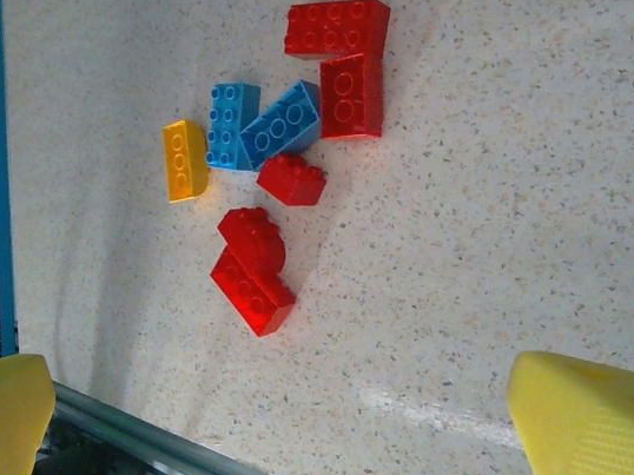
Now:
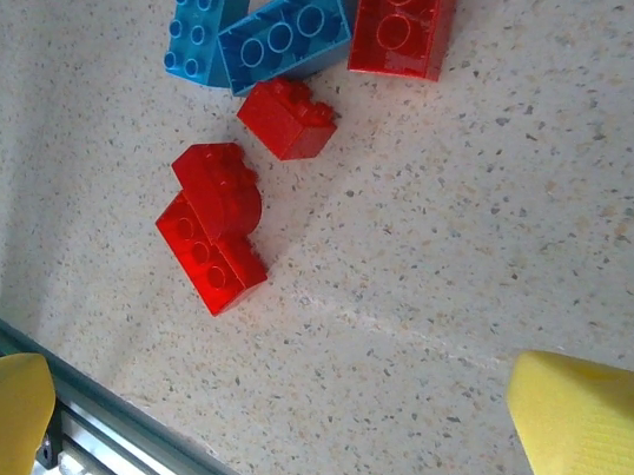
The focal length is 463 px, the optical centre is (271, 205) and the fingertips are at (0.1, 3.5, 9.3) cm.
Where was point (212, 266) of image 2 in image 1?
[253, 298]
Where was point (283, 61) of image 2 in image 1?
[282, 143]
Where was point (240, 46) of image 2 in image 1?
[254, 139]
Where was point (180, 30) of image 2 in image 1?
[215, 136]
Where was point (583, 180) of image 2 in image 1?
[484, 181]
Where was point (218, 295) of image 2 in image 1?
[260, 318]
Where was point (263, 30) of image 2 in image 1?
[267, 126]
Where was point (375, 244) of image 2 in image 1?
[366, 258]
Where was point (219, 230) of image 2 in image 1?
[255, 267]
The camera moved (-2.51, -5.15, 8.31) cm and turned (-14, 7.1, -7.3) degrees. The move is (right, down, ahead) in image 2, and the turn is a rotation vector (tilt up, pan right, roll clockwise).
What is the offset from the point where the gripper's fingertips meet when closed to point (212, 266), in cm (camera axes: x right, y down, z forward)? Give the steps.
Same point in image 1: (253, 298)
Lens distortion: small
With the camera's turn undone = (253, 298) rotated by (14, -7.1, 7.3) degrees = (191, 178)
Disparity in y = 178 - 266 = -88 px
Pixels from centre = 178 - 205 = -27 px
Depth = (focal length * move down - pixels from centre * move ahead) / disparity = (463 * (-5.15) - (-27) * 8.31) / (-88) = (-2384.45 - (-224.37)) / (-88) = -2160.08 / (-88) = 24.5 cm
Right of the camera = (x - centre x) * depth / focal length = (212 - 271) * 24.5 / 463 = -3.1 cm
Down from the camera = (y - centre y) * depth / focal length = (266 - 205) * 24.5 / 463 = 3.2 cm
From the fingertips = (right, down, depth) - fingertips = (-3.1, 3.2, 24.5) - (0.1, 3.5, 9.3) = (-3.2, -0.3, 15.2) cm
Is that point where the fingertips would close? no
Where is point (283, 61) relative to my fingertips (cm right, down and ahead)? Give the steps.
Same point in image 1: (282, 143)
Lens distortion: small
With the camera's turn undone = (282, 143) rotated by (14, -7.1, 7.3) degrees = (239, 19)
Disparity in x = 239 - 283 = -44 px
Pixels from centre = 239 - 271 = -32 px
Depth = (focal length * move right - pixels from centre * move ahead) / disparity = (463 * (-2.51) - (-32) * 8.31) / (-44) = (-1162.13 - (-265.92)) / (-44) = -896.21 / (-44) = 20.4 cm
Right of the camera = (x - centre x) * depth / focal length = (283 - 271) * 20.4 / 463 = 0.5 cm
Down from the camera = (y - centre y) * depth / focal length = (61 - 205) * 20.4 / 463 = -6.3 cm
From the fingertips = (right, down, depth) - fingertips = (0.5, -6.3, 20.4) - (0.1, 3.5, 9.3) = (0.4, -9.8, 11.1) cm
Is that point where the fingertips would close? no
